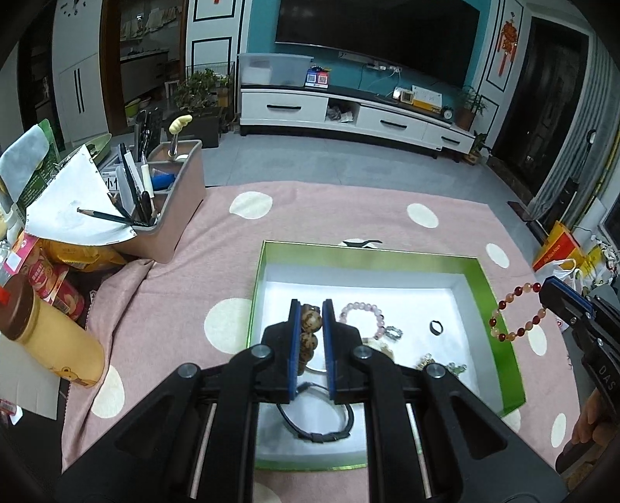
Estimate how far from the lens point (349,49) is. 51.9 inches
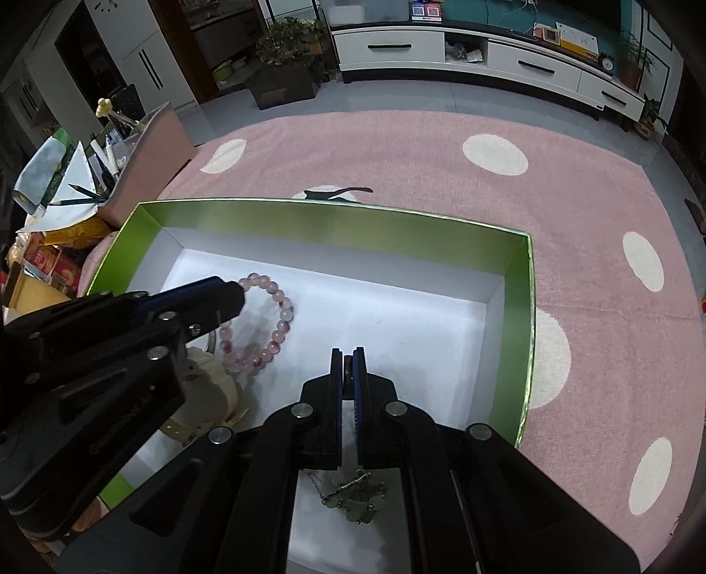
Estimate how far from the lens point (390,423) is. 2.9 inches
